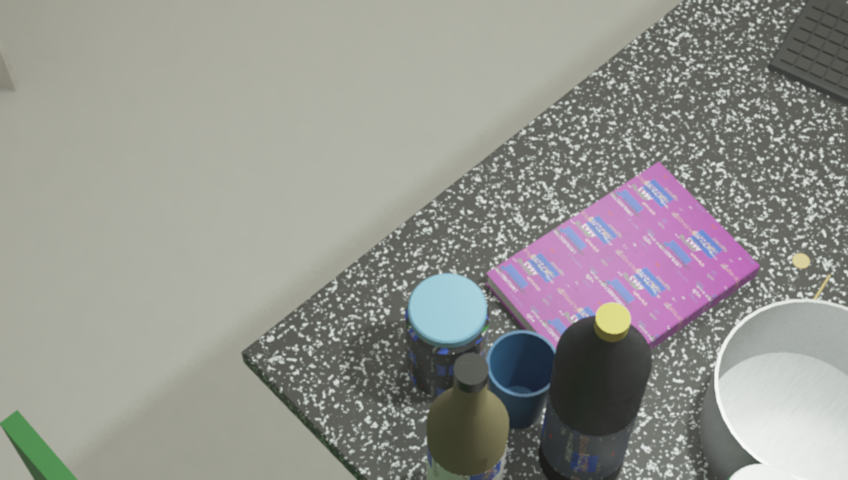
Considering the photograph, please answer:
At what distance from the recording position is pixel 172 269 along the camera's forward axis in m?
2.590

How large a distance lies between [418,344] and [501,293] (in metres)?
0.173

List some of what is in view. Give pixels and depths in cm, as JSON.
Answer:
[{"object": "bottle", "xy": [594, 396], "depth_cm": 131.9}, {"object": "book", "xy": [626, 263], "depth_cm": 163.1}]

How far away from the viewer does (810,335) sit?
1.562 meters

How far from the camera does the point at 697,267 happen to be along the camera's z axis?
5.344 ft

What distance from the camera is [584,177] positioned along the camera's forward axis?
1.718 meters

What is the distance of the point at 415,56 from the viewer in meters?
2.826

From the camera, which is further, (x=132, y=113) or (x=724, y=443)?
(x=132, y=113)

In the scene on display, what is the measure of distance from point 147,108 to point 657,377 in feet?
4.780

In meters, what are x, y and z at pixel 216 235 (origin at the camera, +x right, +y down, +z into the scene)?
(-0.367, -0.008, 2.625)

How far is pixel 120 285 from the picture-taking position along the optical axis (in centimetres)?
257.4

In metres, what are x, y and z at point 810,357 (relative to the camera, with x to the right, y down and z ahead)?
(0.416, 0.127, 1.597)

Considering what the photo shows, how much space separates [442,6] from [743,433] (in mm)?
1518

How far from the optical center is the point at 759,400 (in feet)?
5.155

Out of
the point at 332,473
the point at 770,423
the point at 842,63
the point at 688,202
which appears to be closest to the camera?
the point at 770,423

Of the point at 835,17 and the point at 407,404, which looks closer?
the point at 407,404

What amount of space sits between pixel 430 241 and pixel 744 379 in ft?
1.238

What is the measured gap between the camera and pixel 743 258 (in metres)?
1.635
